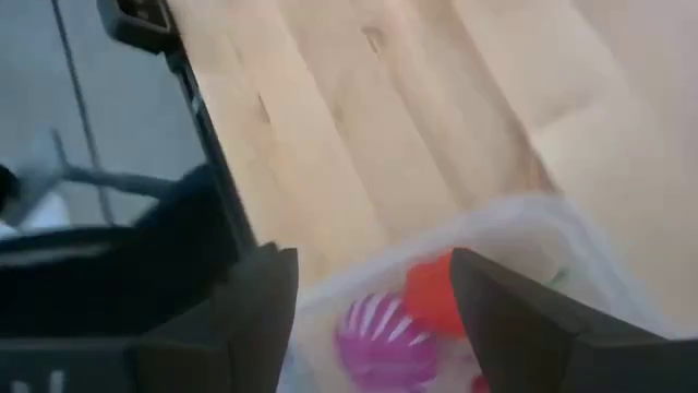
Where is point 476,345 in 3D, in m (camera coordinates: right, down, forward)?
(0.034, 0.038, 0.091)

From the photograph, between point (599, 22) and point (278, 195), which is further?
point (278, 195)

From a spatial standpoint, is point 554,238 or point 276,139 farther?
point 276,139

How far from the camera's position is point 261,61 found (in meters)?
0.271

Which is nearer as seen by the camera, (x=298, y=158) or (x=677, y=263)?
(x=677, y=263)

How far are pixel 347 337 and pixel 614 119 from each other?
0.531ft

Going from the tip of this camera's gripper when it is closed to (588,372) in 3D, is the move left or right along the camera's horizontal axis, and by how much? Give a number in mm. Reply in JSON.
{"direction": "right", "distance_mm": 28}

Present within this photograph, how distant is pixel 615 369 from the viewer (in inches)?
1.98

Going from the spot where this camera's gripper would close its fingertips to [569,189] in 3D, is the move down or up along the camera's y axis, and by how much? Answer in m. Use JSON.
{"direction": "up", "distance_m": 0.023}

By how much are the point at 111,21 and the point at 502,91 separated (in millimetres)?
307

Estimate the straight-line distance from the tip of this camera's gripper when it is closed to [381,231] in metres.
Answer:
0.110

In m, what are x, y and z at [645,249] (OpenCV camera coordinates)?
(0.129, 0.022, 0.151)

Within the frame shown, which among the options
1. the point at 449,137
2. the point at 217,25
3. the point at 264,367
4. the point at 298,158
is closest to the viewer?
the point at 264,367

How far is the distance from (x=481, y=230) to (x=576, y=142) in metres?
0.061

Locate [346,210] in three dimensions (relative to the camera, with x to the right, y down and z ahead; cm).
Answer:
(0.0, 0.8, 23.2)

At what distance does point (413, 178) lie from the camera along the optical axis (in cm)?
20.7

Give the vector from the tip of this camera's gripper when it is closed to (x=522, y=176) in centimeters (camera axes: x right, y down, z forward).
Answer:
(7.8, -3.0, 6.7)

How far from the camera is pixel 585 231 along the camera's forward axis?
163 millimetres

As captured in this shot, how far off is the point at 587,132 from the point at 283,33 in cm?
20.7

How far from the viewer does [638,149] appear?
0.152 metres

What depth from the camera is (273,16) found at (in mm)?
264

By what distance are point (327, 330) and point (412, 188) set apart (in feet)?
0.373

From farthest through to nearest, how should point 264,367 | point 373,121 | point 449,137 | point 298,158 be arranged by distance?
1. point 298,158
2. point 373,121
3. point 449,137
4. point 264,367

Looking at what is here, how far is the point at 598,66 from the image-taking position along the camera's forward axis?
15.9cm

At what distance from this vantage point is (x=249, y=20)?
0.911ft

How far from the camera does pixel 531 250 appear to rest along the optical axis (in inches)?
6.87
